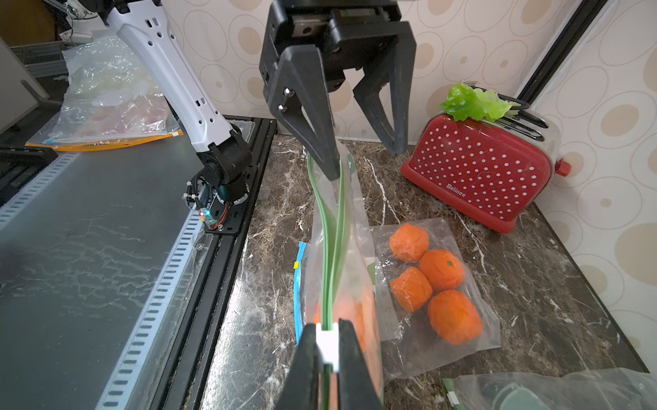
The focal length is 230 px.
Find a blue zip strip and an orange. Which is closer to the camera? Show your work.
Blue zip strip: at (302, 244), depth ≈ 47.1 cm
Orange: at (455, 319), depth ≈ 34.6 cm
Comparison: 34.6 < 47.1
Answer: orange
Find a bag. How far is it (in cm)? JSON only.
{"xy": [416, 351], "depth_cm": 37.2}
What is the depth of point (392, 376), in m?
0.349
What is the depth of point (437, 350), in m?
0.375
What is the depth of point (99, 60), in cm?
72.7
